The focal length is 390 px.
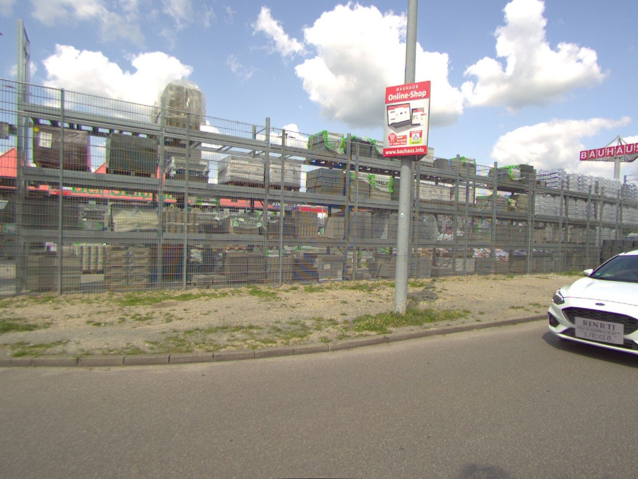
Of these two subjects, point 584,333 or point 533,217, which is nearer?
point 584,333

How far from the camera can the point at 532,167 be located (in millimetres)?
17635

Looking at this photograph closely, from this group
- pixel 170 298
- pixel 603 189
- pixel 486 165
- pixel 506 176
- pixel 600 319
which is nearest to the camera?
pixel 600 319

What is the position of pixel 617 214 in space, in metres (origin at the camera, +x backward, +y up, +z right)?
(-22.13, 1.34, 16.72)

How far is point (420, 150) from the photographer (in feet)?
22.3

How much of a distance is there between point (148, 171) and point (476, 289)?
9.02 metres

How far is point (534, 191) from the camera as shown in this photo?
59.5ft

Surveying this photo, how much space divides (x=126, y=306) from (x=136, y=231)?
2.62 metres

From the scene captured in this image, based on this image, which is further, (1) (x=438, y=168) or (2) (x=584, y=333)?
(1) (x=438, y=168)

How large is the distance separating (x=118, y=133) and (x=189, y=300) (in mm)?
4272

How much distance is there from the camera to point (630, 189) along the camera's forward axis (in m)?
22.8

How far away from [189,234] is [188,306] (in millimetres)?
2902

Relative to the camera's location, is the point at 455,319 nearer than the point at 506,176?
Yes

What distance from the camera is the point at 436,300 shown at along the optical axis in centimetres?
895

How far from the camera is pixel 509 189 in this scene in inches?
733

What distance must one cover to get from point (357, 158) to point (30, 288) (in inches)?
360

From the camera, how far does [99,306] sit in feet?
23.1

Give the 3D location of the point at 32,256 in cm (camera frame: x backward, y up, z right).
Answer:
(-834, -35, -611)

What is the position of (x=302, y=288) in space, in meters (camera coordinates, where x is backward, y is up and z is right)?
(-9.92, -1.20, -0.44)

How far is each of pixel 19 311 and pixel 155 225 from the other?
3.58 meters

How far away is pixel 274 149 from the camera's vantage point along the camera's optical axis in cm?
1114

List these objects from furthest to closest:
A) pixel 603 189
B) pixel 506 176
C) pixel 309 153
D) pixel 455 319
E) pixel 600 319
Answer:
pixel 603 189
pixel 506 176
pixel 309 153
pixel 455 319
pixel 600 319

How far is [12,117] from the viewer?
8.01 meters
